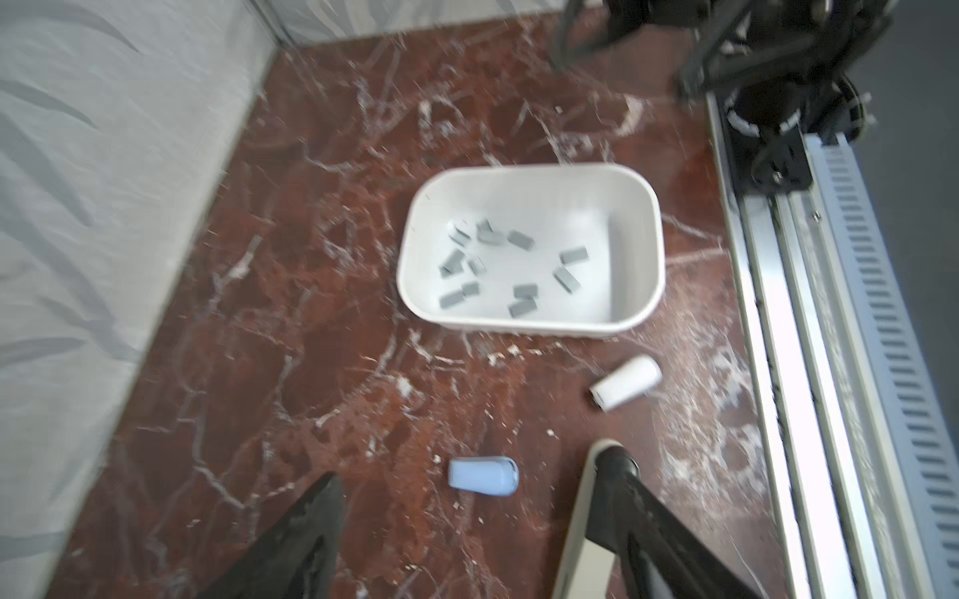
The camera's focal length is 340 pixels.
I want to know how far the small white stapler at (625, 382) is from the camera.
approx. 295 millimeters
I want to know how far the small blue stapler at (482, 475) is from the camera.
approx. 288 millimeters
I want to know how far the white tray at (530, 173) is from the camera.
approx. 358 millimeters
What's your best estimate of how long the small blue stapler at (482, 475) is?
approx. 63 millimeters
